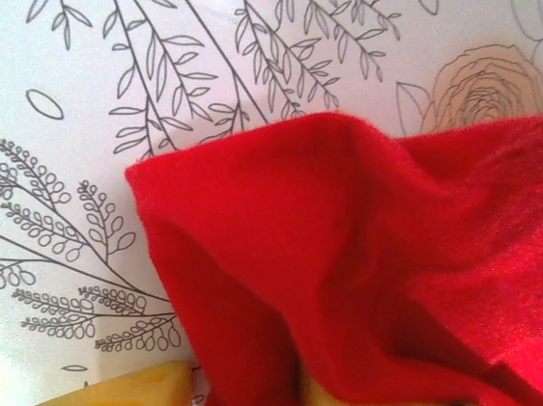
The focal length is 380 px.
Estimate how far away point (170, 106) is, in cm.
8.1
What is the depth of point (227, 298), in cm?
8.4
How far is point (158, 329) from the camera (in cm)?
8.9
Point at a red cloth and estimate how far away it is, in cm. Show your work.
Position in the image: (345, 248)
Opposite edges: (336, 114), (336, 395)
Apparent size = 395 - 114 = 281 px
Real size ≈ 5.7 cm
Distance from the camera = focal length × real size / apparent size = 380 × 5.7 / 281 = 7.7 cm
